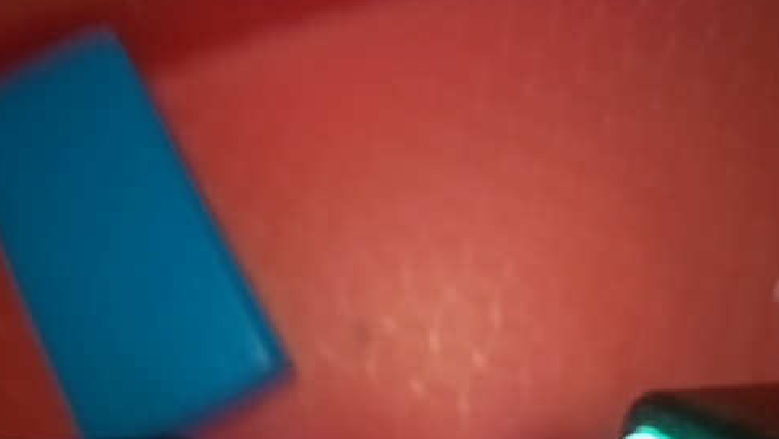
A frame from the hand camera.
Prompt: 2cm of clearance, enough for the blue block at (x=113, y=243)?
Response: No.

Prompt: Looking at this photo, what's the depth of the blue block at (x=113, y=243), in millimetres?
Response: 94mm.

